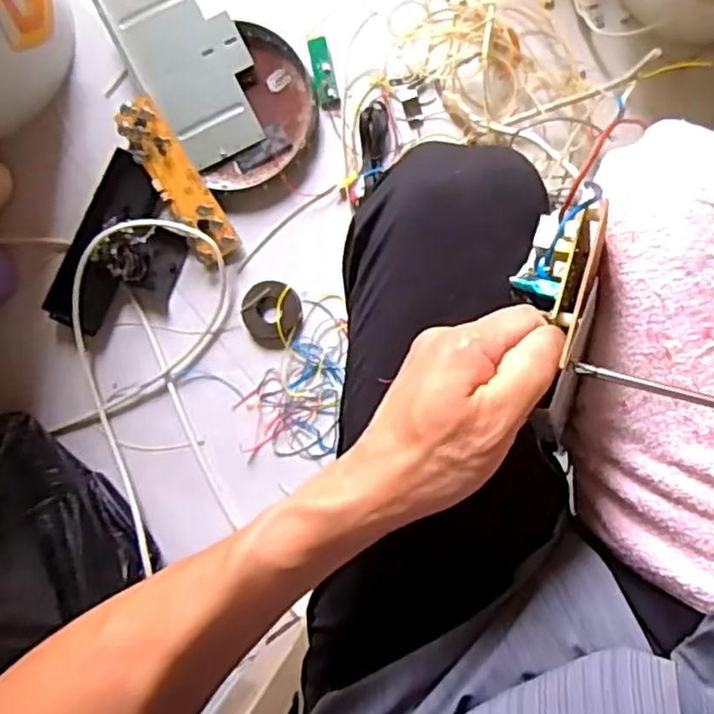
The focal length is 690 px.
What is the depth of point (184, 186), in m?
0.805
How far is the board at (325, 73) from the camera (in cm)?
83.0
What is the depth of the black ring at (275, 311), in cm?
81.9
